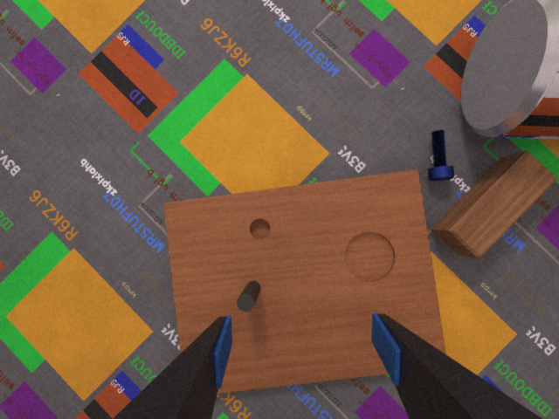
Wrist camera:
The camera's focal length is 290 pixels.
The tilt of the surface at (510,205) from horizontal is 0°.
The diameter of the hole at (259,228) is 1.4 centimeters.
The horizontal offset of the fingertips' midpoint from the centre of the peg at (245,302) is 2.9 centimeters.
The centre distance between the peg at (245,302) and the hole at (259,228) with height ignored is 4.0 centimeters.
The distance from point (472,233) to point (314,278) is 9.9 centimeters.
